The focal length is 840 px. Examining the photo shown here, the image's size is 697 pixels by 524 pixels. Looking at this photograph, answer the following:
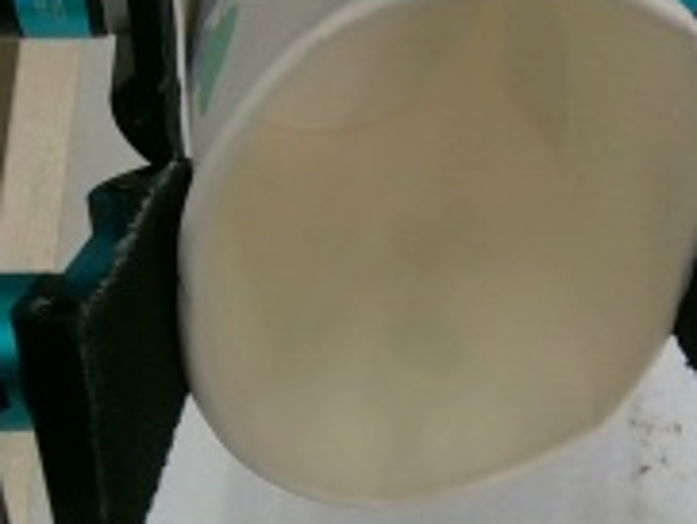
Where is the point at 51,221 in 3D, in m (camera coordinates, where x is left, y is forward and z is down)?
(0.069, 0.198, -0.009)

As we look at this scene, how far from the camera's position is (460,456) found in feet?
0.341

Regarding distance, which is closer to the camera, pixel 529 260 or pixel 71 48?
pixel 529 260

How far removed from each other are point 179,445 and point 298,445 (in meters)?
0.103

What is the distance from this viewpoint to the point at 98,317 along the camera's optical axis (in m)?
0.071

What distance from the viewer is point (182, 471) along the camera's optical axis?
0.191 m

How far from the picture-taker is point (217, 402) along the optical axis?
91mm

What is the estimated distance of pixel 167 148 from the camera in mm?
117

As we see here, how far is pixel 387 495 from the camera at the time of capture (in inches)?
3.96

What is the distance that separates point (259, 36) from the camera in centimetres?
8.2

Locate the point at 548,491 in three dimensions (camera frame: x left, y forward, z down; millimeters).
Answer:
(-48, 200, 55)

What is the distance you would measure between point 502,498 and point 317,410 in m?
0.113

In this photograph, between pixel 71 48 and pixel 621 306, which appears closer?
pixel 621 306

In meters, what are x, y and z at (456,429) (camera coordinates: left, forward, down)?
(-0.014, 0.105, 0.021)

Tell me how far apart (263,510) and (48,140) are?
101 mm

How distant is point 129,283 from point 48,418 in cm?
1.3

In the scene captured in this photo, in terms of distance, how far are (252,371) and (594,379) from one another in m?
0.043

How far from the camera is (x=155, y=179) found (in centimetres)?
8.8

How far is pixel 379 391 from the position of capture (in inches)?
4.16

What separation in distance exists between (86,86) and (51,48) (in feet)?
0.043
